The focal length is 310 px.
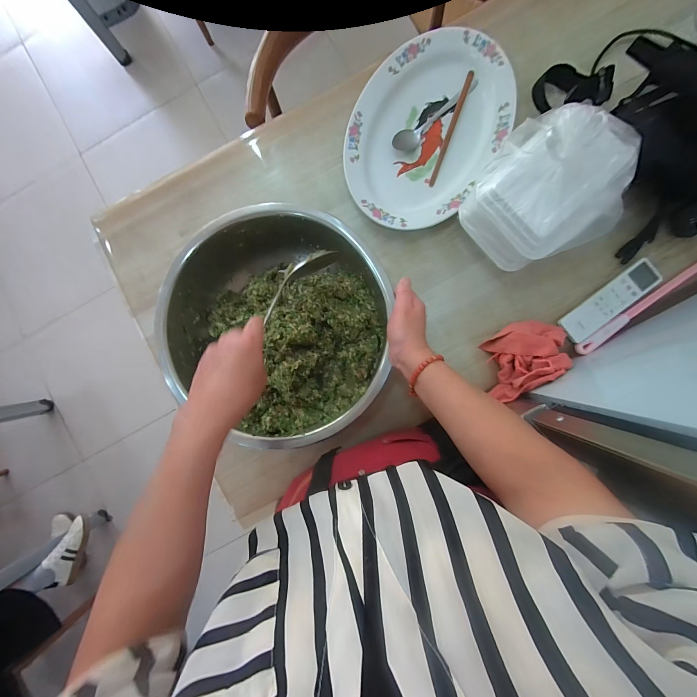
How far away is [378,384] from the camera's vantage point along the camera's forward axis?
445 millimetres

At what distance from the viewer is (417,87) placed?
21.33 inches

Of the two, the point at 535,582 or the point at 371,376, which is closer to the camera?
the point at 535,582

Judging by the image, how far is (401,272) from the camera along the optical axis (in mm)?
562

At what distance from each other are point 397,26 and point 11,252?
2047 mm

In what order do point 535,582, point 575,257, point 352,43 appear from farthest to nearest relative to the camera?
1. point 352,43
2. point 575,257
3. point 535,582

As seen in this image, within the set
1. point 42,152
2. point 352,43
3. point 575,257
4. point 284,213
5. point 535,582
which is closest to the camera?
point 535,582

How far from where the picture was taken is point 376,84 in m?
0.531

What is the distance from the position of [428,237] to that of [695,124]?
1.318ft

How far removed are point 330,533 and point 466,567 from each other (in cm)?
10.3

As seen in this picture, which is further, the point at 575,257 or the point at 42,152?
the point at 42,152

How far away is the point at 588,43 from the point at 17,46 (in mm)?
2514

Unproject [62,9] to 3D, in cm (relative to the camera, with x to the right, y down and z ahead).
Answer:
(-142.2, -168.9, 155.0)

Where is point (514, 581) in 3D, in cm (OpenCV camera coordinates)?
(9.7, 13.7, 18.3)

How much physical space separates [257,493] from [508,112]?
76.8 centimetres

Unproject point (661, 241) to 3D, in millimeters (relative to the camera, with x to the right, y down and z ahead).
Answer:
(539, -184, 537)

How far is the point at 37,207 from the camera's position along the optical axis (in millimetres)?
1501

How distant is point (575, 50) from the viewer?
0.559m

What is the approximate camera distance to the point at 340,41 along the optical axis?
1279 millimetres

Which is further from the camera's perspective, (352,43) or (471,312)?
(352,43)

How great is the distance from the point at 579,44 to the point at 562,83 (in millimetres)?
102

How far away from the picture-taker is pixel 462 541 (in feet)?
0.683

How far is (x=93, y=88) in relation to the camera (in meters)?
1.482
